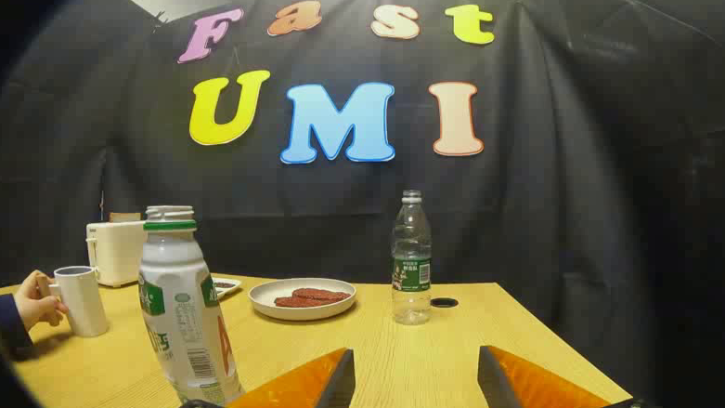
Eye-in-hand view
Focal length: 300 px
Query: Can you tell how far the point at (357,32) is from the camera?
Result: It's 102.4 centimetres away.
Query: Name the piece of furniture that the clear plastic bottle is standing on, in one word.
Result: Table
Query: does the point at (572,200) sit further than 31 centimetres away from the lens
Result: Yes.
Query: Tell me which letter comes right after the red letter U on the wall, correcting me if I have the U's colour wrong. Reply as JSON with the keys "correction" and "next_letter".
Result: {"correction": "The letter U is yellow, not red.", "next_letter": "M"}
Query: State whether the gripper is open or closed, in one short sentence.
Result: The gripper is open.
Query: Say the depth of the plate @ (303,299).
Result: About 48.9 centimetres from the camera.
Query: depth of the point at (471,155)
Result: Its depth is about 89.5 centimetres.
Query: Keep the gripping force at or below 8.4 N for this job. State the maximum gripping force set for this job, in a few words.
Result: 8.4 N
